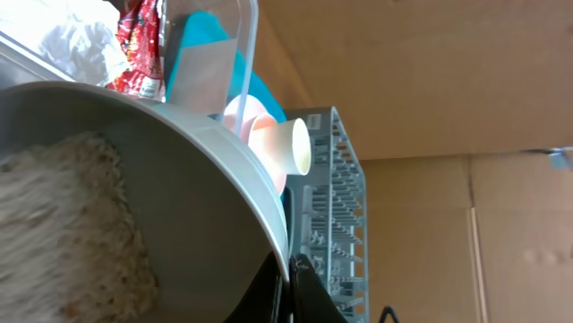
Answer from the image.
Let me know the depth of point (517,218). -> I'd estimate 100.8 cm.
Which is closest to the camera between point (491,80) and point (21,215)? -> The nearer one is point (21,215).
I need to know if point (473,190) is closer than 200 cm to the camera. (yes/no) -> Yes.
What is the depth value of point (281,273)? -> About 7.4 cm from the camera.
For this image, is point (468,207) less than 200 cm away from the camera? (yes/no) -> Yes.
